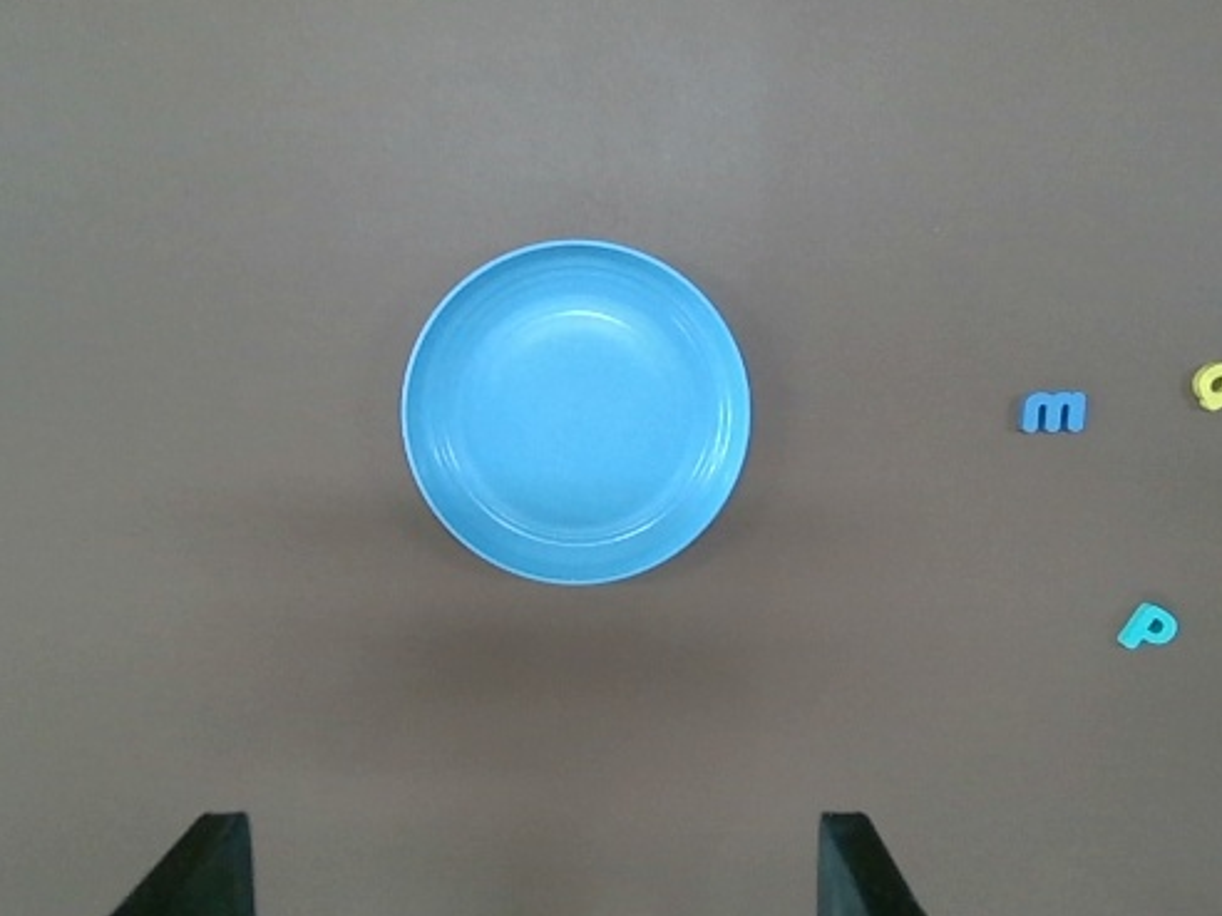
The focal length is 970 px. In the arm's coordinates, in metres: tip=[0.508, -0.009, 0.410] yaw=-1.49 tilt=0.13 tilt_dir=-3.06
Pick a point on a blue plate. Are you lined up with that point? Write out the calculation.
Blue plate: pixel (577, 398)
Going straight down, the gripper lands at: (580, 422)
Offset right in the picture ≈ -0.002 m
Offset up in the picture ≈ 0.014 m
Picture right, in the arm's axes = (cos(yaw), sin(yaw)) = (cos(-1.49), sin(-1.49)) = (0.081, -0.997)
Picture up, in the arm's axes = (-sin(yaw), cos(yaw)) = (0.997, 0.081)
Move = offset right × picture right + offset up × picture up = -0.002 × (0.081, -0.997) + 0.014 × (0.997, 0.081) = (0.014, 0.003) m
Goal = tip + move = (0.508, -0.009) + (0.014, 0.003) = (0.522, -0.006) m
Length of the move = √(0.014² + 0.003²) = 0.014 m
Lined up (within 0.02 m)? 0.014 < 0.02, so yes
